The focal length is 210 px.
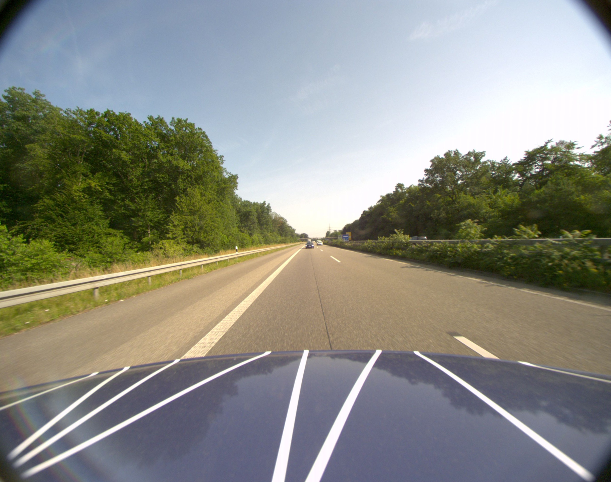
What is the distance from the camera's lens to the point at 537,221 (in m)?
29.3

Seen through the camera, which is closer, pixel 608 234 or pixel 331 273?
pixel 331 273

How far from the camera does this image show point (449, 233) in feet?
168

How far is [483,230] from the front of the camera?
10366 millimetres

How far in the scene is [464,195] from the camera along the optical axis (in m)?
48.7

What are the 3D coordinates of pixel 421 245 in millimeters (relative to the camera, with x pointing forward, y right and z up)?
(15217, 8114, -134)

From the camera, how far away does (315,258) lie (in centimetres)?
2043

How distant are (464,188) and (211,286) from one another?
70.0m

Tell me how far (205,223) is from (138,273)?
26656 millimetres

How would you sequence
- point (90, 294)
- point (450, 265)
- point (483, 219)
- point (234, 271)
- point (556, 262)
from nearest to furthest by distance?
point (90, 294), point (556, 262), point (450, 265), point (234, 271), point (483, 219)

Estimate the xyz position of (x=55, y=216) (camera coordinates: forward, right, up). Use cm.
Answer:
(2738, -3212, 348)

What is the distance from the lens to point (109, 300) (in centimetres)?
624

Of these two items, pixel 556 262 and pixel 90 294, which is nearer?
pixel 90 294

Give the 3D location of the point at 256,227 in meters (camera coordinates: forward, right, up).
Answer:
(73.15, -17.25, 5.38)

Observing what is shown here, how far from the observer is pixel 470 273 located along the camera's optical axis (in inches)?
356

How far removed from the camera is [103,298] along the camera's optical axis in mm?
6471

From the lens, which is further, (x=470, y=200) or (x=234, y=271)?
(x=470, y=200)

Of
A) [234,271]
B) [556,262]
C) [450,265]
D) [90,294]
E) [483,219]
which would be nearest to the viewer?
[90,294]

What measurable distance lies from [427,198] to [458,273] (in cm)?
6411

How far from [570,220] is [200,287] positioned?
40.2 metres

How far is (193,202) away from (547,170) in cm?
7683

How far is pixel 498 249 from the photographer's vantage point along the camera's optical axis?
29.7 ft

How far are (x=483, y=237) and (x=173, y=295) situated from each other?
13.8m
